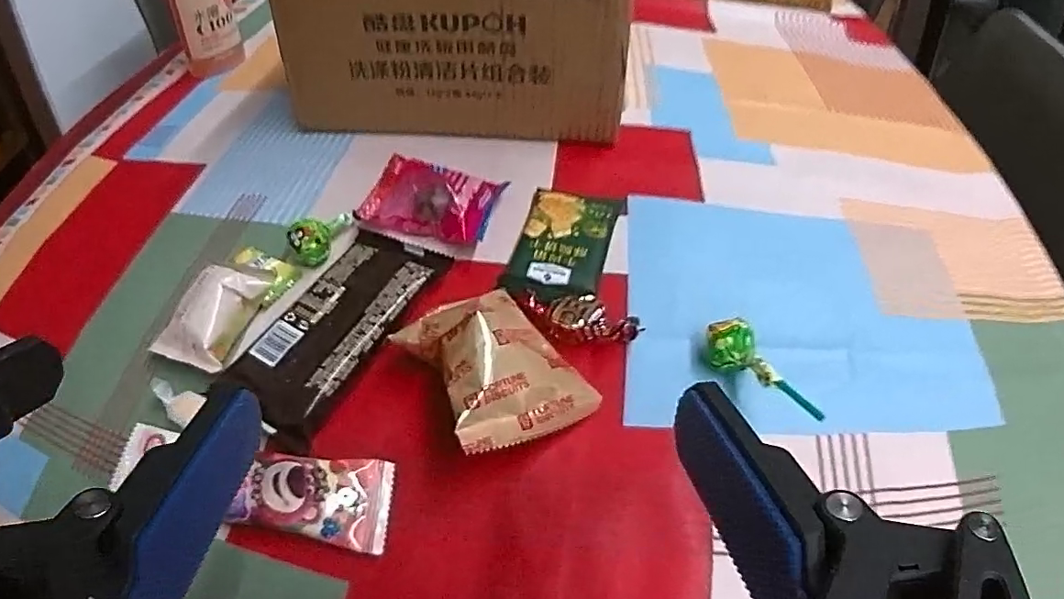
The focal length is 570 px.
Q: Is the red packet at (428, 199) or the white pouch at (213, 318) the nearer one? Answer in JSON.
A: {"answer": "white pouch"}
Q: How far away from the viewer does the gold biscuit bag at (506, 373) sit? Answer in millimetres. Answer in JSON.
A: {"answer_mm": 209}
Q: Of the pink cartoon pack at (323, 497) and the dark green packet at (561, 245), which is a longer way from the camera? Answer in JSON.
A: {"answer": "dark green packet"}
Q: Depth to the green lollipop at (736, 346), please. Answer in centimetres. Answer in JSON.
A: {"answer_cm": 22.7}
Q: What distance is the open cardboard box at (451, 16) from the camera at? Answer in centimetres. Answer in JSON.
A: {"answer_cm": 32.5}
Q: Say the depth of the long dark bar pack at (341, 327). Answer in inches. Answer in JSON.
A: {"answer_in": 10.0}
